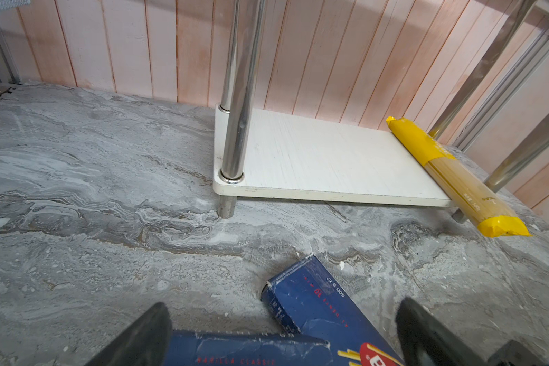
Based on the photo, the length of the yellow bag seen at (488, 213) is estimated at 296 mm.
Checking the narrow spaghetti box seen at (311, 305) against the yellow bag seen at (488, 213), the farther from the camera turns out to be the yellow bag.
